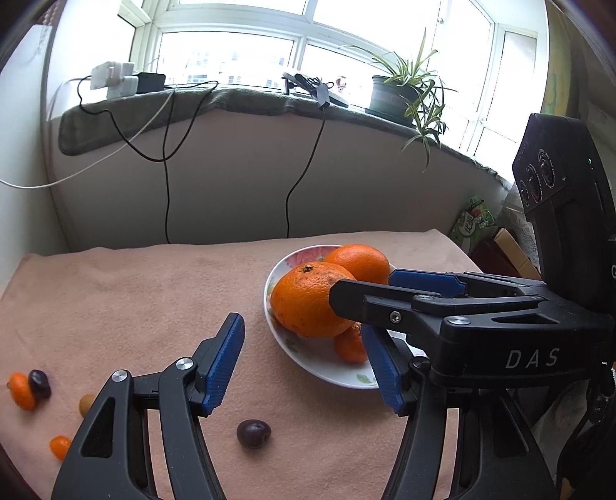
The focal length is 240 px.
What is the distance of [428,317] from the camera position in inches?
2.76

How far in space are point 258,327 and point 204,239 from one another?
27.8 cm

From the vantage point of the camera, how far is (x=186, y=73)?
74.1 centimetres

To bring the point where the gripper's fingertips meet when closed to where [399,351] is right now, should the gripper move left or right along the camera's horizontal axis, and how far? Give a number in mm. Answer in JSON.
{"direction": "right", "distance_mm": 37}

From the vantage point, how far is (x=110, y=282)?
20.1 cm

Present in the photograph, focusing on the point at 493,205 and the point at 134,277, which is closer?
the point at 134,277

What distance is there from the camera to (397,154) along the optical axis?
0.476 metres

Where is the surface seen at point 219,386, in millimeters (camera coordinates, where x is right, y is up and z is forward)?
(-32, -50, 76)

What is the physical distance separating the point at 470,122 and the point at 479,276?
2.121 meters

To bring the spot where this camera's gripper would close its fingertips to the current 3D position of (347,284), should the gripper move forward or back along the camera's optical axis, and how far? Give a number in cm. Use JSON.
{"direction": "back", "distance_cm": 2.3}

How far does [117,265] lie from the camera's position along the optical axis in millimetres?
221

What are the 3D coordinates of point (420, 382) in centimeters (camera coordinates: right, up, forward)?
(3.9, -4.2, 6.3)

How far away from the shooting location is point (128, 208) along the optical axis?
0.330 meters

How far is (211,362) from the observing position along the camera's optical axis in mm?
76

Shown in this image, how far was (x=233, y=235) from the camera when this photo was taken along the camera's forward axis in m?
0.448

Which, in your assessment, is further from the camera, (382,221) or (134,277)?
(382,221)

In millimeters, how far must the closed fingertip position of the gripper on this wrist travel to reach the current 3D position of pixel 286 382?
87

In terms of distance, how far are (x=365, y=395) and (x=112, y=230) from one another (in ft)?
1.574

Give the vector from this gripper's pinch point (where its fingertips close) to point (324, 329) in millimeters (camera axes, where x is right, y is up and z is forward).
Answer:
(15, -18, 33)

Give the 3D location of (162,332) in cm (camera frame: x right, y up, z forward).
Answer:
(-13.0, -7.0, 18.2)

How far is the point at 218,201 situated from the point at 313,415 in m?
0.362

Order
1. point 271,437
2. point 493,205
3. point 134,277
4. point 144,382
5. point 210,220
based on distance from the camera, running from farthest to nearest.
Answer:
point 493,205, point 210,220, point 134,277, point 271,437, point 144,382

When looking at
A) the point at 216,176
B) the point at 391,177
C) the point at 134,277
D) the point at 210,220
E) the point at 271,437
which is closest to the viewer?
the point at 271,437

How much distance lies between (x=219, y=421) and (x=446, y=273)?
20.0 cm

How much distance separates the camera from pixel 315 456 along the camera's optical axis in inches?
5.05

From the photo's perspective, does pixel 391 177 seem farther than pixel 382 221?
No

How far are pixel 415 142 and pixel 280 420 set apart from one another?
1.919 ft
